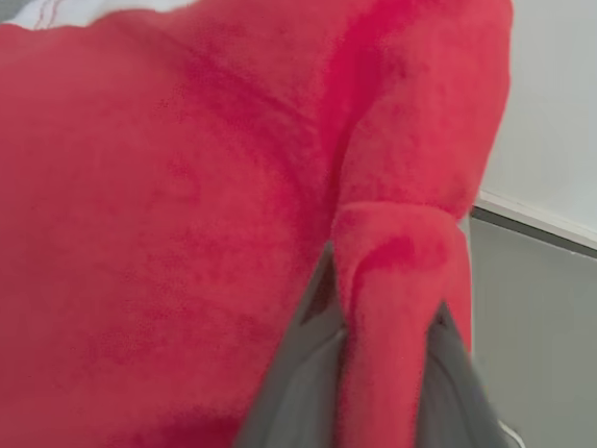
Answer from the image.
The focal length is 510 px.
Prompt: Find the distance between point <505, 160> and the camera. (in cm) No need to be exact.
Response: 52

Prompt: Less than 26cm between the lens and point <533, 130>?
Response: no

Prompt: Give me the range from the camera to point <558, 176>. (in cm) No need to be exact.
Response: 52

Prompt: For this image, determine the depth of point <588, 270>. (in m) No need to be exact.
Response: 0.65

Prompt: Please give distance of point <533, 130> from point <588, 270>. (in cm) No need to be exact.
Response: 29

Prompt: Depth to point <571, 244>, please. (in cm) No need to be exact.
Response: 62

